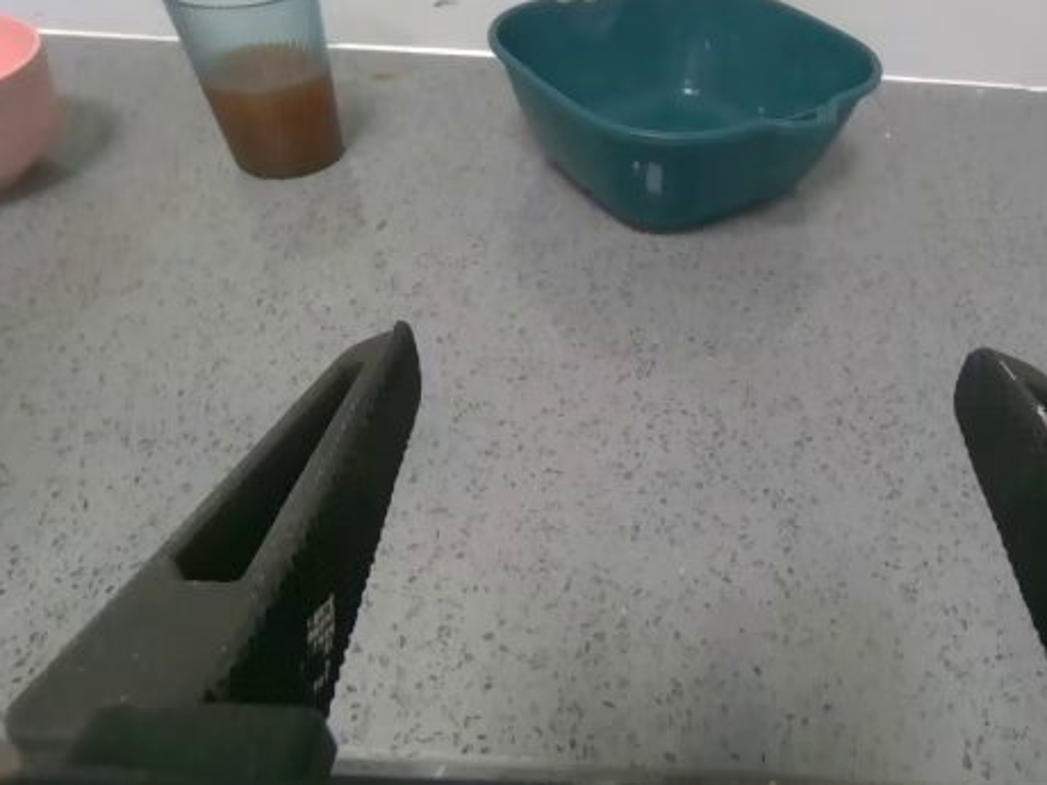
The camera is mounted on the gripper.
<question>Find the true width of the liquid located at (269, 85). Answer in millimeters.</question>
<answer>71 millimeters.</answer>
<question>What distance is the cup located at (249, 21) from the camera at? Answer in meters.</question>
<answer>0.415 meters.</answer>
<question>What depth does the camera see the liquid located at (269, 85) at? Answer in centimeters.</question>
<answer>43.2 centimeters.</answer>
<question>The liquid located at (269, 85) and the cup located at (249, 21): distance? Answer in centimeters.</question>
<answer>3.4 centimeters.</answer>
